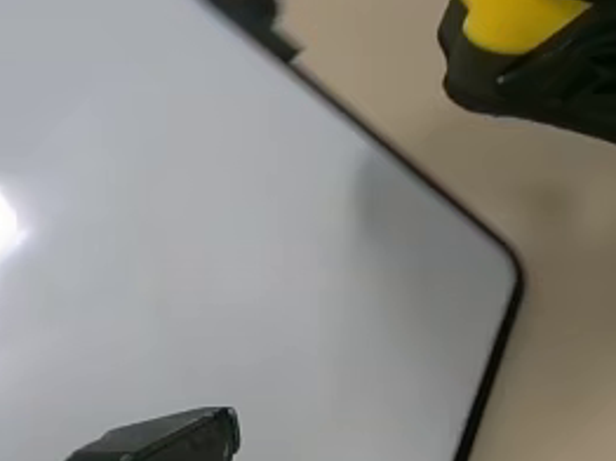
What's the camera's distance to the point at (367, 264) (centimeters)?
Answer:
26.9 centimeters, roughly.
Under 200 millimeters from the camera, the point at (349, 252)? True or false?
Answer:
false
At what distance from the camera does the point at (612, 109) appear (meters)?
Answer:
It's roughly 0.213 meters from the lens.
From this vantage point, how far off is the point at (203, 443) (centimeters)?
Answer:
The point at (203, 443) sits about 9.6 centimeters away.
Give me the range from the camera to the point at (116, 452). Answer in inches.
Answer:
Around 3.2 inches.
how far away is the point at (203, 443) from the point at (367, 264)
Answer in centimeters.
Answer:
About 17.6 centimeters, straight-line.
